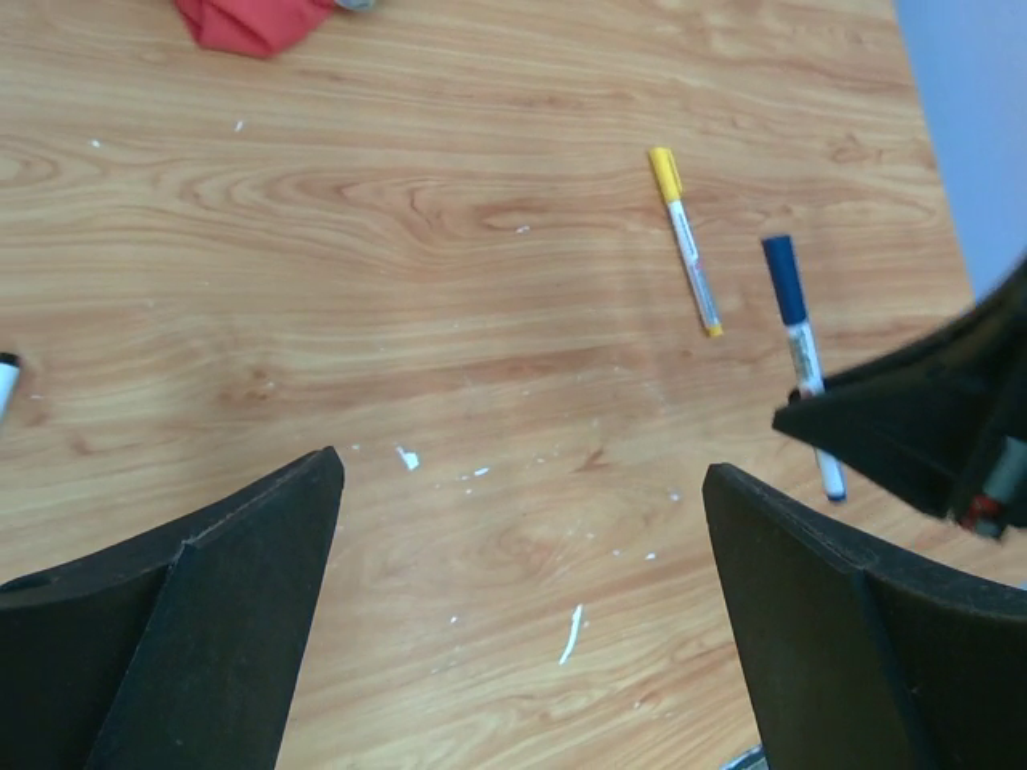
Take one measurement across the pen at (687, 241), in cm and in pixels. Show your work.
True size: about 13.9 cm
Edges: (658, 148), (718, 335)
Apparent size = sqrt((718 - 658)^2 + (335 - 148)^2) = 196 px
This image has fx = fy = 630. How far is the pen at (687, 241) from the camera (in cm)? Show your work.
Depth = focal length * true size / apparent size = 630 * 13.9 / 196 = 44.7 cm
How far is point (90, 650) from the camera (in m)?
0.07
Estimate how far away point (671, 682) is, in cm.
38.1
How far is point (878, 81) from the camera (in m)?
0.62
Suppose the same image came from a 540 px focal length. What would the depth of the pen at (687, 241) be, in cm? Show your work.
Depth = focal length * true size / apparent size = 540 * 13.9 / 196 = 38.3 cm
